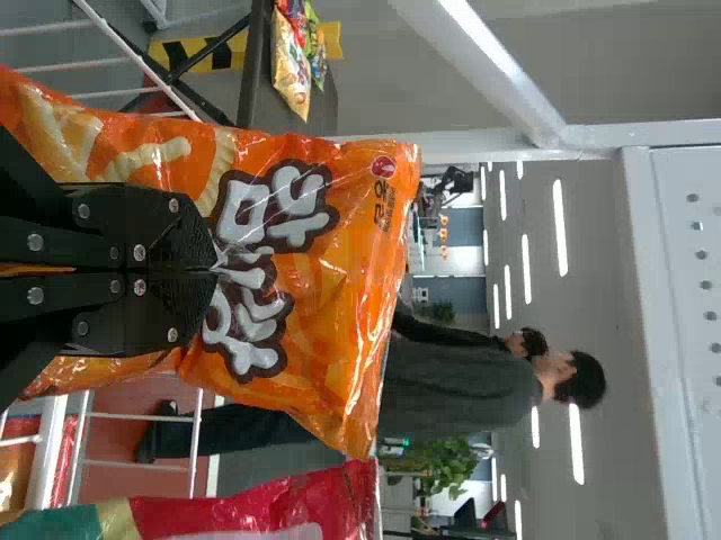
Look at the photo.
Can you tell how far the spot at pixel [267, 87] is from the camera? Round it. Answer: Roughly 43 inches
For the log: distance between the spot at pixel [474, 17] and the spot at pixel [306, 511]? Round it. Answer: Roughly 9 inches
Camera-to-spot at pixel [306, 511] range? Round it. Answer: Roughly 9 inches
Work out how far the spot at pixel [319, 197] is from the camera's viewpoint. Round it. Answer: Roughly 6 inches
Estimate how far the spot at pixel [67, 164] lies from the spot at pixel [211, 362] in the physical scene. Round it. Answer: Roughly 3 inches
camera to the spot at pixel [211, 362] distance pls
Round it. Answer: Roughly 6 inches
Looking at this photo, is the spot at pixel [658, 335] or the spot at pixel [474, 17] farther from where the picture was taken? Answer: The spot at pixel [658, 335]
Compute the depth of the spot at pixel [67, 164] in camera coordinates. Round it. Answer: Roughly 5 inches
